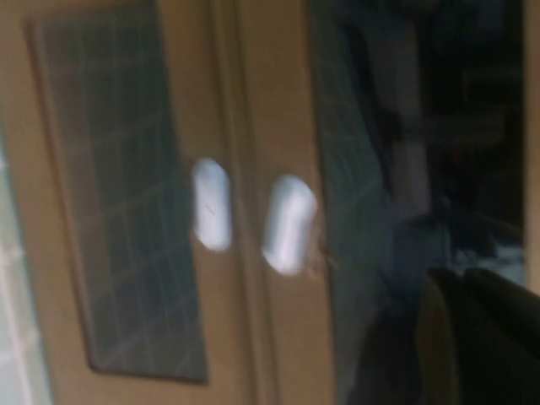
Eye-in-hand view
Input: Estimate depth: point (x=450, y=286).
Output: 10.3 cm
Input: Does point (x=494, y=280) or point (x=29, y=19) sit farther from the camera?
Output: point (x=29, y=19)
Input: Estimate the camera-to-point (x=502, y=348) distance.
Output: 7.9 cm
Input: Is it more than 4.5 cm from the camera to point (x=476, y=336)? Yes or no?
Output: yes
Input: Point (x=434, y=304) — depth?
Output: 10.8 cm
